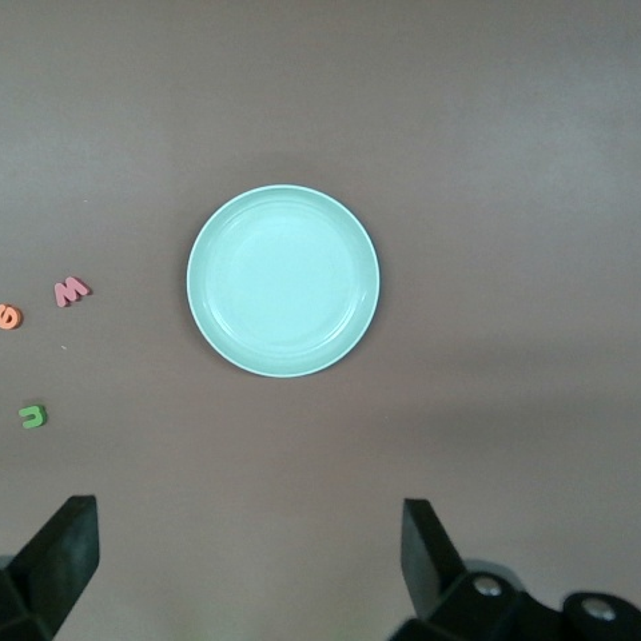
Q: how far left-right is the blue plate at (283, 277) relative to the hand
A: I'd say 0.9 cm right.
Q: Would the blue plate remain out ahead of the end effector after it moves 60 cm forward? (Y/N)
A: N
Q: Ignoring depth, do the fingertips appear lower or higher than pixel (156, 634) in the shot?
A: The fingertips are higher in the shot.
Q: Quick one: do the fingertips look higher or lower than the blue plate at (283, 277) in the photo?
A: The fingertips are lower in the photo.
